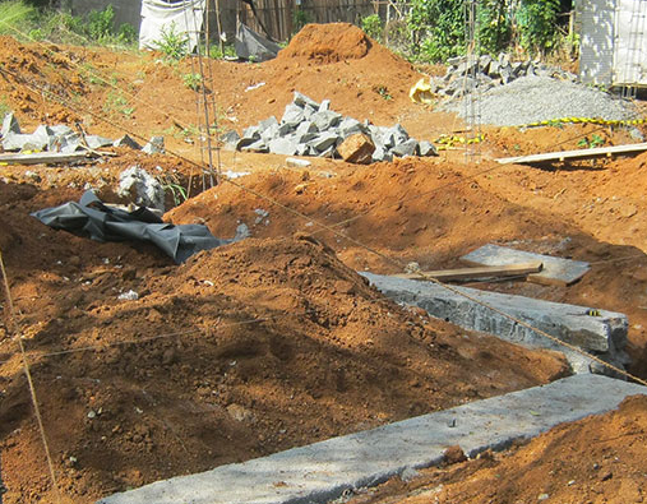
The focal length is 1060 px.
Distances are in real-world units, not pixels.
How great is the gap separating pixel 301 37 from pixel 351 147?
7343 mm

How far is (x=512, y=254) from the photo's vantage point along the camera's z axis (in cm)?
978

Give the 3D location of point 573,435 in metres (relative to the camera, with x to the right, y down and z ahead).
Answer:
(0.92, 0.68, 3.87)

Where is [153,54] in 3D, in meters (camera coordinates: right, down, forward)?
(-3.68, -4.29, 23.50)

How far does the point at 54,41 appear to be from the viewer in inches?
953

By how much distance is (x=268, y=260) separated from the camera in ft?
22.0

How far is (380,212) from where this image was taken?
11.9 metres

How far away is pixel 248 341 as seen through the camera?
560 centimetres

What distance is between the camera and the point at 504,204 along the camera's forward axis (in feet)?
37.7

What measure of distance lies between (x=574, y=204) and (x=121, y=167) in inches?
217

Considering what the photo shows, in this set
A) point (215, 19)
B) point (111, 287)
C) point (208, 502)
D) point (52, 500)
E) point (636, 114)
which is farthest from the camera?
point (215, 19)

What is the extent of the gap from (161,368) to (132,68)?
17827 millimetres

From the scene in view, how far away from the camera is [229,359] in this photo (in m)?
5.49

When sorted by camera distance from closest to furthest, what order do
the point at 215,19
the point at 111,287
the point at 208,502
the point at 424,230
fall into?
the point at 208,502 → the point at 111,287 → the point at 424,230 → the point at 215,19

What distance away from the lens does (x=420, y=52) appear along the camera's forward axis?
24284 millimetres

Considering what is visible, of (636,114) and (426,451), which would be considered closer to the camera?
(426,451)

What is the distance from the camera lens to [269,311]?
19.5 feet

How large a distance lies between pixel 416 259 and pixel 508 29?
13.9 metres

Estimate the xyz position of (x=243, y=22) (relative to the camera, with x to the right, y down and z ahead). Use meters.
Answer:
(-2.03, -5.83, 27.42)

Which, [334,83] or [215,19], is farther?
[215,19]

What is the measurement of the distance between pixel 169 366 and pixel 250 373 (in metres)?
0.41

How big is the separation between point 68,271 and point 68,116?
34.5 ft

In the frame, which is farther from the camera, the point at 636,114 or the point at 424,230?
the point at 636,114
